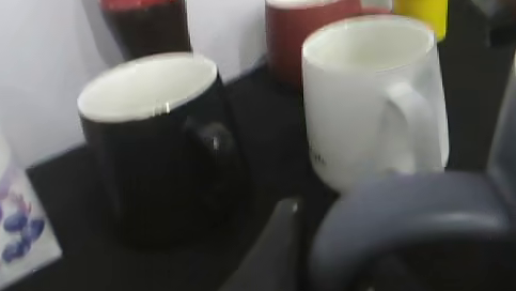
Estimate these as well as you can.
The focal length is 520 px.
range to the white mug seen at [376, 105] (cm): 29
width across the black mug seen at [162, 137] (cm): 8
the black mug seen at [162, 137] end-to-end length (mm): 118
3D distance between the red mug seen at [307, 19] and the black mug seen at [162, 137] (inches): 7
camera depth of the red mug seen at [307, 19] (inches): 17
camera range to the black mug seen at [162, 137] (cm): 28
